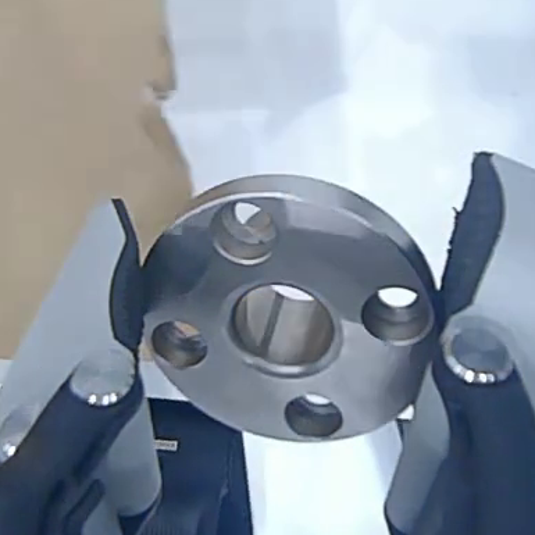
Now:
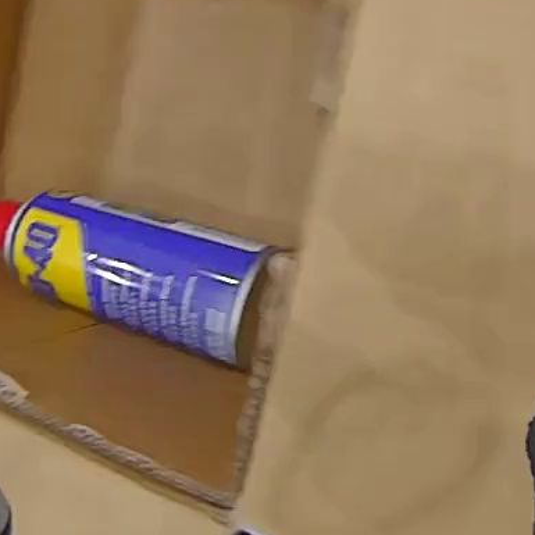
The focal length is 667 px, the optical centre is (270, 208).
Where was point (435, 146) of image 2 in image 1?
out of view
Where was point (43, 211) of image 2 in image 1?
out of view
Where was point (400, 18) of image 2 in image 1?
out of view
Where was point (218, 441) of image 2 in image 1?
out of view
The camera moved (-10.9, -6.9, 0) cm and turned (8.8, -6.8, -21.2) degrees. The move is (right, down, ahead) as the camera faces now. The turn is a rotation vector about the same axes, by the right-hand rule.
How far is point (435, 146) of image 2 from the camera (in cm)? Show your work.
Match in image 1: out of view, so can't triangulate
Depth ≈ 19.0 cm
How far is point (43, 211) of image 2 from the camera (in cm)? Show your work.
Match in image 1: out of view, so can't triangulate
Depth ≈ 38.0 cm
